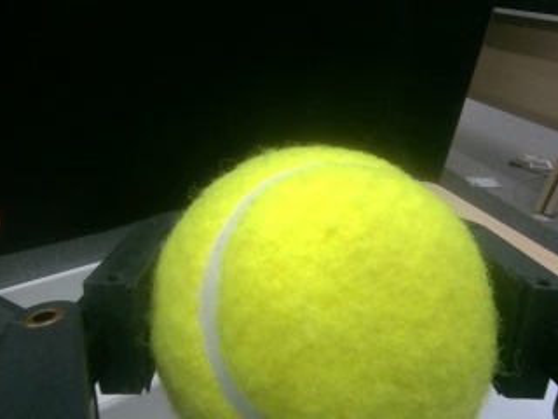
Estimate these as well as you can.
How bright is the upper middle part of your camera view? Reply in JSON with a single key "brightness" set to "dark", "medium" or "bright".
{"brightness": "dark"}
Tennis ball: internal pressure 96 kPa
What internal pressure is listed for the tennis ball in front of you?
The tennis ball's listed internal pressure is 96 kPa.
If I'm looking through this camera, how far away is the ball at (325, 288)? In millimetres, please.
45 millimeters
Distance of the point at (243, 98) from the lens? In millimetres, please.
1122 millimeters
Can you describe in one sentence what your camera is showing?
A bright yellow tennis ball with a pale curved seam sits between two black gripper fingers, with a large black surface behind it and part of a room visible at the right.
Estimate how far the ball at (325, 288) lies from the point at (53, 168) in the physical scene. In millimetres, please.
1153 millimeters
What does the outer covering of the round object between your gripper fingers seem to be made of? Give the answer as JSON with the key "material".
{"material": "fuzzy felt"}
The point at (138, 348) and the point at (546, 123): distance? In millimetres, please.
1752 millimeters
